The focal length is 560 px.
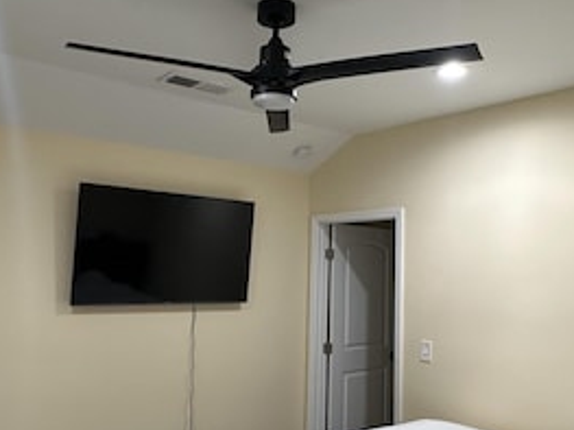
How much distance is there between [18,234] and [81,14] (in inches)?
61.7

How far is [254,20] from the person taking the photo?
237 centimetres

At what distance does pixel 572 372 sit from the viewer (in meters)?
2.99

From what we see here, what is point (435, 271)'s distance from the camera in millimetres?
3672

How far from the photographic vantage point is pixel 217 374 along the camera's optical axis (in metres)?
4.06

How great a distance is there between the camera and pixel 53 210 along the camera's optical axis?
3.42 m

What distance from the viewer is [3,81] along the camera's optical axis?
2951 mm

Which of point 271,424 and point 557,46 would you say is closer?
point 557,46

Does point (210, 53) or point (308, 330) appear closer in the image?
point (210, 53)

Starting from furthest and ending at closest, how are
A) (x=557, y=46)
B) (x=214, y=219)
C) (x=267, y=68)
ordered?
1. (x=214, y=219)
2. (x=557, y=46)
3. (x=267, y=68)

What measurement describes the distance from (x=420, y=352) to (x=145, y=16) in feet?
8.72

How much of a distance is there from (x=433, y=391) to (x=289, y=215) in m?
1.73

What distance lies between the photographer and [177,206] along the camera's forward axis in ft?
12.5

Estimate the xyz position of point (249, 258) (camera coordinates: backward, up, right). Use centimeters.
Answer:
(-422, -33, -29)

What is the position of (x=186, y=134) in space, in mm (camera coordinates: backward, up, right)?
(-3775, 538, -683)

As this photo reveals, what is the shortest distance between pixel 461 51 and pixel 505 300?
75.2 inches

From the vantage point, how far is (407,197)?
389 cm

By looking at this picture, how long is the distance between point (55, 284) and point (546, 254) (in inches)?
113

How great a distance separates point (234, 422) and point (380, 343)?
1.56 metres

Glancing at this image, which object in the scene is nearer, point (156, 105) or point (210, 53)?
point (210, 53)

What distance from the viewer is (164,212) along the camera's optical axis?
3758 millimetres

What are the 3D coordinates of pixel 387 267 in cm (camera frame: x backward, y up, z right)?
(-512, -48, 90)

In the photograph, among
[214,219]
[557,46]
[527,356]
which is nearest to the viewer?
[557,46]
